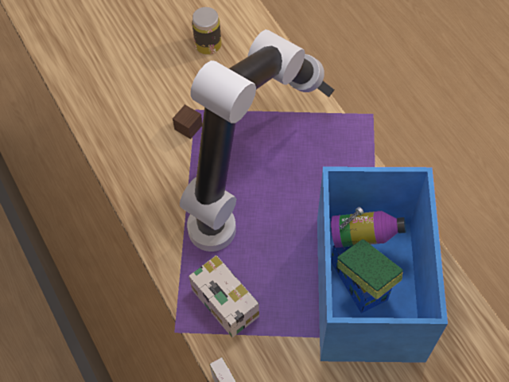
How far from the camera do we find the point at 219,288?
5.074 ft

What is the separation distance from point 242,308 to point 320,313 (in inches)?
6.10

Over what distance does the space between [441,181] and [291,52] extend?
1066 mm

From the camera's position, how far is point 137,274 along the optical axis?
2.29 meters

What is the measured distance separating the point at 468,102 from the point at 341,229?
3.915 ft

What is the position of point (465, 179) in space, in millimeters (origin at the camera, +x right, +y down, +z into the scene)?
(627, -34, 2421)

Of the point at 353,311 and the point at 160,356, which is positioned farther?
the point at 160,356

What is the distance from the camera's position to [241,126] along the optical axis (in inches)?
71.19

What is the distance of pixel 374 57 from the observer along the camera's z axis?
2641mm

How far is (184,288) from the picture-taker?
1.63 meters

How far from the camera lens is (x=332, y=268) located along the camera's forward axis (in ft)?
5.38

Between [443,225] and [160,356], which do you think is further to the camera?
[443,225]

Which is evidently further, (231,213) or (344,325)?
(231,213)

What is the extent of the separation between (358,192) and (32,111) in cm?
136.8

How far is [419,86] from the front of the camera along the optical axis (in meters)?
2.58

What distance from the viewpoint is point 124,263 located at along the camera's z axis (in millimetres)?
2313

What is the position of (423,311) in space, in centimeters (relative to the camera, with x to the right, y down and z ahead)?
(31.6, 22.5, 152.5)
